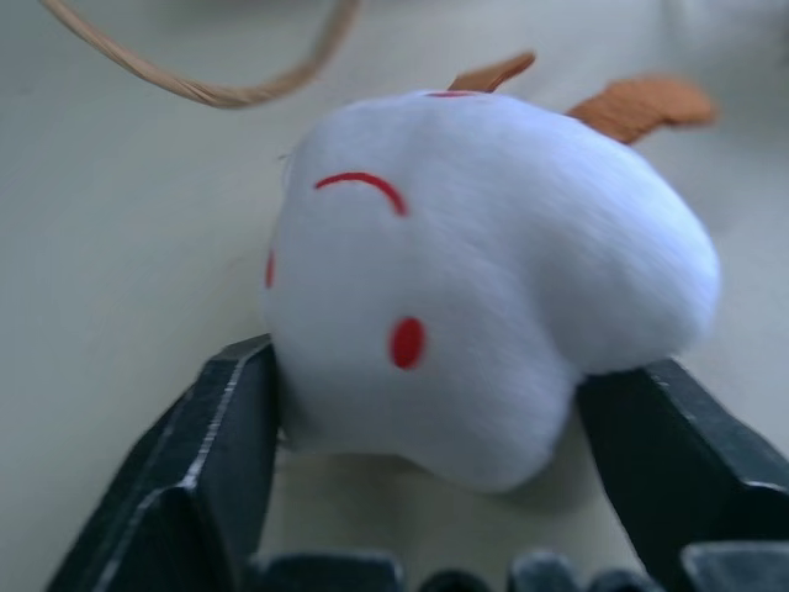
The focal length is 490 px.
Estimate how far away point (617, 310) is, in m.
0.068
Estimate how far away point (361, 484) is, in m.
0.095
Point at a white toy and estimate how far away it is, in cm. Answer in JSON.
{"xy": [481, 265], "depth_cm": 7.2}
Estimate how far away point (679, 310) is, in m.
0.067
